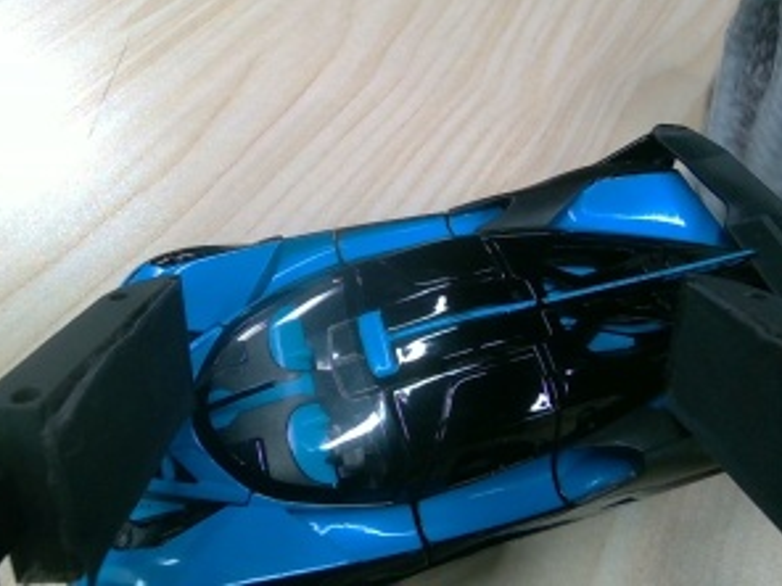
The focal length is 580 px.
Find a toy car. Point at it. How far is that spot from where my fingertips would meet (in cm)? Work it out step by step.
Where the fingertips would meet: at (421, 307), depth ≈ 11.4 cm
Toy car: at (429, 352), depth ≈ 9.4 cm
Forward = object depth − fingertip depth = 9.4 − 11.4 = -2.0 cm
Right of the fingertips ≈ 0.0 cm
Down from the fingertips ≈ 0.6 cm
Total distance = √(forward² + right² + down²) = √((-2.0)² + 0.0² + 0.6²) = 2.1 cm
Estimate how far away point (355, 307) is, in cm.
10.1
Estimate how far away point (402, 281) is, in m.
0.103
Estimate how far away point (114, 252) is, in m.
0.143
